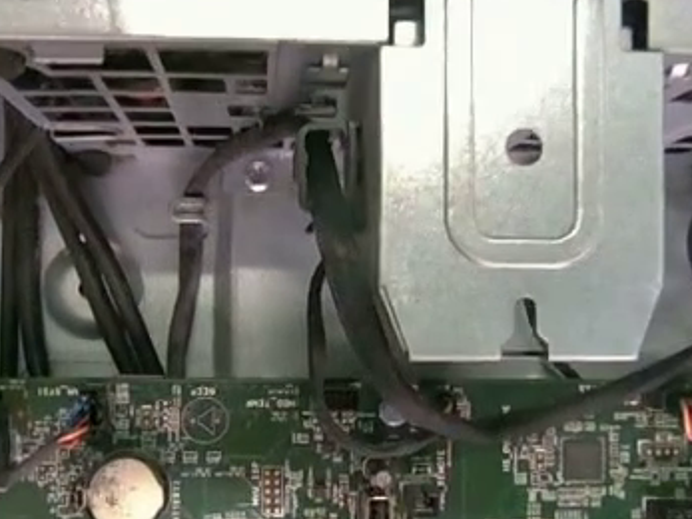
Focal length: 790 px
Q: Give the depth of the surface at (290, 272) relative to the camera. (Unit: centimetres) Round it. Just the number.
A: 23
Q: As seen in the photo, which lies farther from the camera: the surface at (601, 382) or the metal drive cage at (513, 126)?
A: surface at (601, 382)
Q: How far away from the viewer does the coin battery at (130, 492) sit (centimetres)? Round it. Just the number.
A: 20
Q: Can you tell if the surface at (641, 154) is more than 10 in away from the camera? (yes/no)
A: No.
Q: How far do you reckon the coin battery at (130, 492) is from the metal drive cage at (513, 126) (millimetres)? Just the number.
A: 134
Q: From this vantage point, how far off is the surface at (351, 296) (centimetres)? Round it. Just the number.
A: 14
